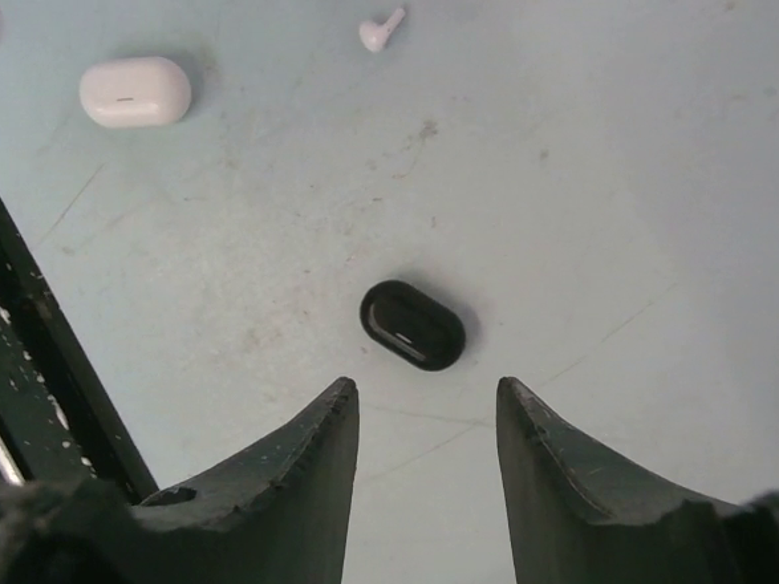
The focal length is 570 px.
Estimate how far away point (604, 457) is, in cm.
9.3
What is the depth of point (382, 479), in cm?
36.4
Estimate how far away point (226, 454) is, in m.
0.371
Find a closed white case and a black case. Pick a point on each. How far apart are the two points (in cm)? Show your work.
Closed white case: pixel (136, 90), depth ≈ 33.6 cm
Black case: pixel (414, 325), depth ≈ 33.2 cm
Gap in the image plane ≈ 21.6 cm
Depth gap = 33.6 - 33.2 = 0.4 cm
Total distance = √(gap in the image plane² + depth gap²) = √(21.6² + 0.4²) = 21.6 cm
